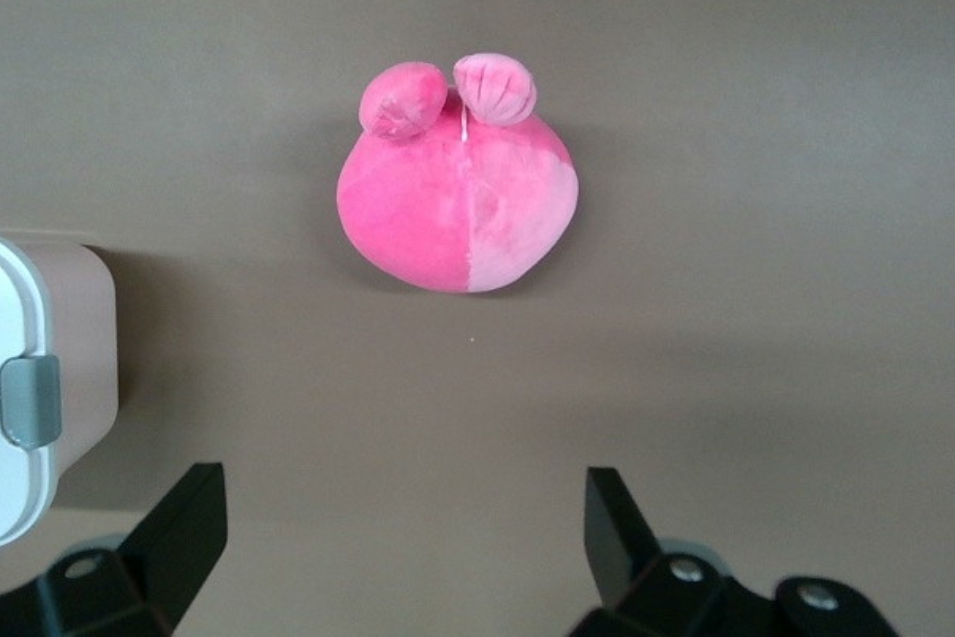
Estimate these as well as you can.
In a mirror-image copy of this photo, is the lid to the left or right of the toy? Right.
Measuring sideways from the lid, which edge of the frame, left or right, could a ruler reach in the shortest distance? Left.
